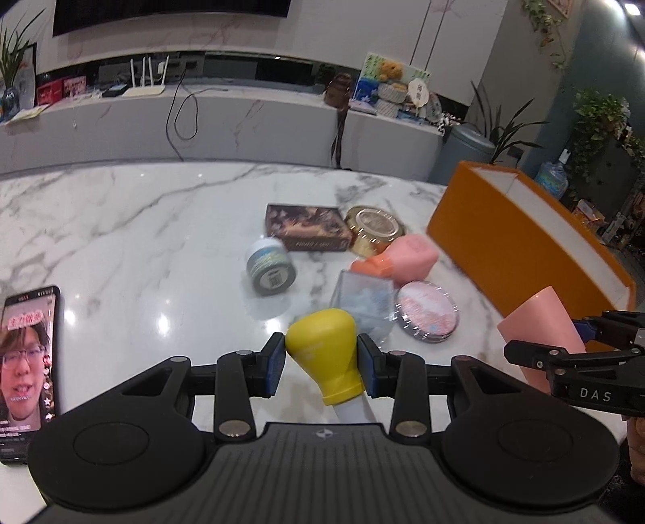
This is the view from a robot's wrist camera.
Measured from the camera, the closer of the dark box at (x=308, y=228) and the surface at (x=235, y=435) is the surface at (x=235, y=435).
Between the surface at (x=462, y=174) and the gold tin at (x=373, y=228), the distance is 137 millimeters.
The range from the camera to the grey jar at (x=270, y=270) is 248 millimeters.
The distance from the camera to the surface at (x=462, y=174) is 333 millimeters.
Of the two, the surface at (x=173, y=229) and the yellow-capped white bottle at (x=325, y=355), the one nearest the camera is the yellow-capped white bottle at (x=325, y=355).
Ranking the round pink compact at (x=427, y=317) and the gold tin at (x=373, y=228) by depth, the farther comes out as the gold tin.
